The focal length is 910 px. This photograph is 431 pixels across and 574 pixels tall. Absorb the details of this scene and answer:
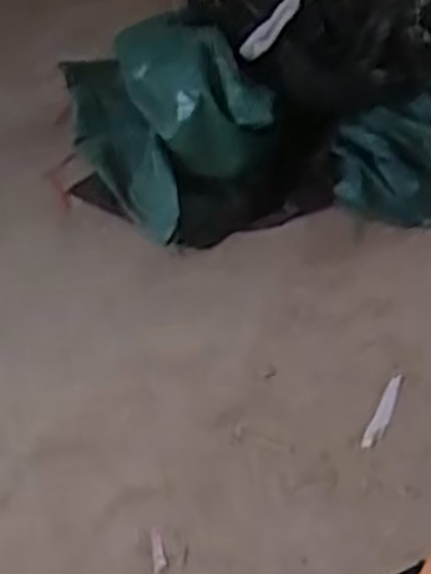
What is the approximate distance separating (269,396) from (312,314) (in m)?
0.157

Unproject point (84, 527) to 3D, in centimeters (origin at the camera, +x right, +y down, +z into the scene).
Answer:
(-16.0, 29.2, 108.9)

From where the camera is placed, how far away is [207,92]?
1.384 m

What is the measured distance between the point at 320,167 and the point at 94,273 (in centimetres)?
38.5

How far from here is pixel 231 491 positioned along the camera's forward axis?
1109 mm

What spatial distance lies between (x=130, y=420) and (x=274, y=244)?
370 millimetres

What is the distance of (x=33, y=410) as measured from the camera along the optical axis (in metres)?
1.186

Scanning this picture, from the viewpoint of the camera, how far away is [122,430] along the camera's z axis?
1.173 metres

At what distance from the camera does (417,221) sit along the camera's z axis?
1.429 metres

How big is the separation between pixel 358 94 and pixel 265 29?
166 millimetres

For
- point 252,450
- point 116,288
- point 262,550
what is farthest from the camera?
point 116,288

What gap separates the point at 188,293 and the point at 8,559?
0.449 meters

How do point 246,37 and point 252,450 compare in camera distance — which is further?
point 246,37

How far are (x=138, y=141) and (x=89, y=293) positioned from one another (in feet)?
0.984

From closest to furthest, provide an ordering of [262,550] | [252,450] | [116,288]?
[262,550] → [252,450] → [116,288]

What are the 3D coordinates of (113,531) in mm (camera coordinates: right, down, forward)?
(-122, 292, 1071)

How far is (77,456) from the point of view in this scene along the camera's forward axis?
1151 mm

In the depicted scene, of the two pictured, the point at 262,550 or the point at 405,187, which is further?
the point at 405,187

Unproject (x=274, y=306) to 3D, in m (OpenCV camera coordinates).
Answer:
(0.085, 0.029, 1.304)

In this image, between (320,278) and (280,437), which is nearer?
(280,437)

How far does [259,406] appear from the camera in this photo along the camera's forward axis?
1.194 meters

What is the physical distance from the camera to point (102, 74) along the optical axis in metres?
1.500

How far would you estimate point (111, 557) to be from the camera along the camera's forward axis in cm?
104.3
